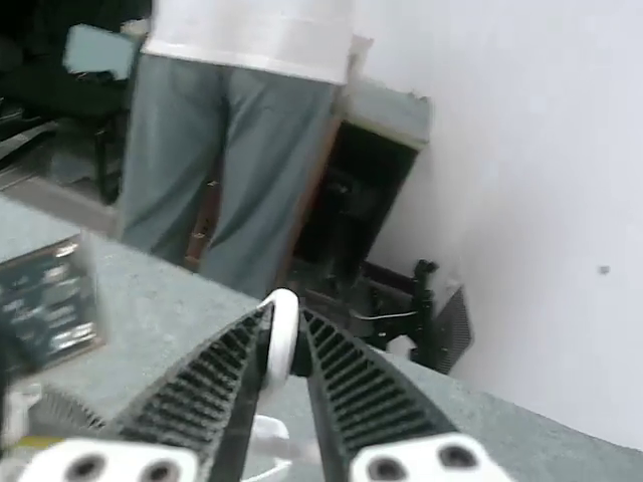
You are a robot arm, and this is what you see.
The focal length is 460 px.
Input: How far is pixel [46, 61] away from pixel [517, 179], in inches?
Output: 66.0 in
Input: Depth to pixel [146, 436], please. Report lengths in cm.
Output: 8.2 cm
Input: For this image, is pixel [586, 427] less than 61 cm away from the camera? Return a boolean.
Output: false
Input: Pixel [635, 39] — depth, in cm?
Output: 100.8 cm
